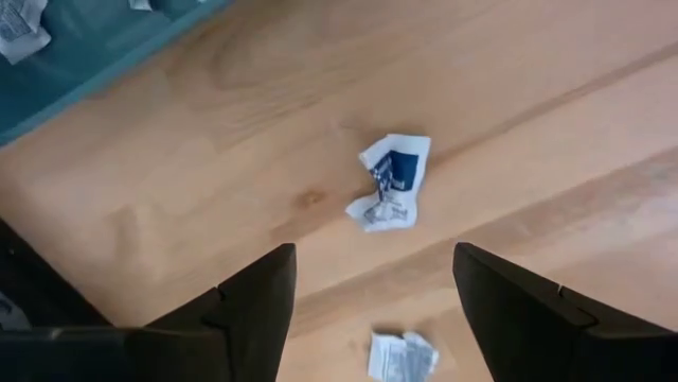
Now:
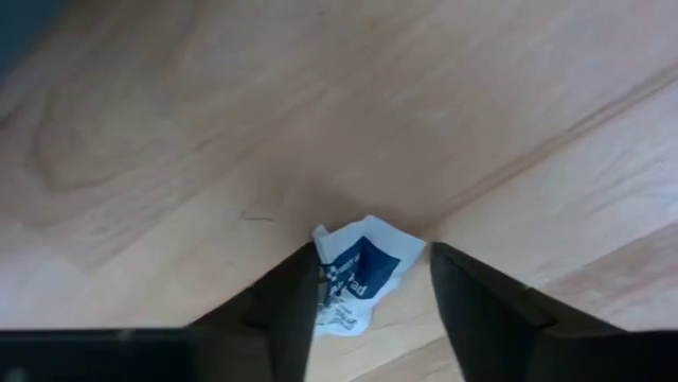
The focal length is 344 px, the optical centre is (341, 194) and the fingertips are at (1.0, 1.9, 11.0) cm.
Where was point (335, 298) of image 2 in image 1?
[386, 194]
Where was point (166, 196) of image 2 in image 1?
[294, 102]
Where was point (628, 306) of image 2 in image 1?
[576, 230]
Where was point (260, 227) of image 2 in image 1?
[350, 133]
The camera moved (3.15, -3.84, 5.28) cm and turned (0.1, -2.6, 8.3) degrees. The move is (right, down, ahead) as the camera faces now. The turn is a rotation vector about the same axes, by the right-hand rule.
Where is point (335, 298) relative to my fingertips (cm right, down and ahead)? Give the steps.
Same point in image 1: (386, 194)
Lens distortion: small
Without the rotation = (386, 194) rotated by (-0.1, 2.6, -8.3) degrees = (401, 187)
Parallax in y = 187 − 298 = -111 px
Pixels from centre = 187 − 194 = -7 px
Depth = (focal length × move down − pixels from centre × move ahead) ÷ parallax = (344 × (-3.84) − (-7) × 5.28) ÷ (-111) = (-1320.96 − (-36.96)) ÷ (-111) = -1284 ÷ (-111) = 11.6 cm
Right of the camera = (x − centre x) × depth ÷ focal length = (335 − 341) × 11.6 ÷ 344 = -0.2 cm
Down from the camera = (y − centre y) × depth ÷ focal length = (298 − 194) × 11.6 ÷ 344 = 3.5 cm
Offset = (right, down, depth) − fingertips = (-0.2, 3.5, 11.6) − (1.0, 1.9, 11.0) = (-1.2, 1.6, 0.6) cm
Between the fingers? maybe
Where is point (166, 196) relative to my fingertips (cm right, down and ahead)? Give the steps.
Same point in image 1: (294, 102)
Lens distortion: small
Without the rotation = (294, 102) rotated by (-0.1, 2.6, -8.3) degrees = (297, 110)
Parallax in x = 297 − 166 = 131 px
Pixels from centre = 297 − 341 = -44 px
Depth = (focal length × move right − pixels from centre × move ahead) ÷ parallax = (344 × 3.15 − (-44) × 5.28) ÷ 131 = (1083.6 − (-232.32)) ÷ 131 = 1315.92 ÷ 131 = 10.0 cm
Right of the camera = (x − centre x) × depth ÷ focal length = (166 − 341) × 10.0 ÷ 344 = -5.1 cm
Down from the camera = (y − centre y) × depth ÷ focal length = (196 − 194) × 10.0 ÷ 344 = 0.1 cm
Offset = (right, down, depth) − fingertips = (-5.1, 0.1, 10.0) − (1.0, 1.9, 11.0) = (-6.1, -1.8, -1.0) cm
Between the fingers? no
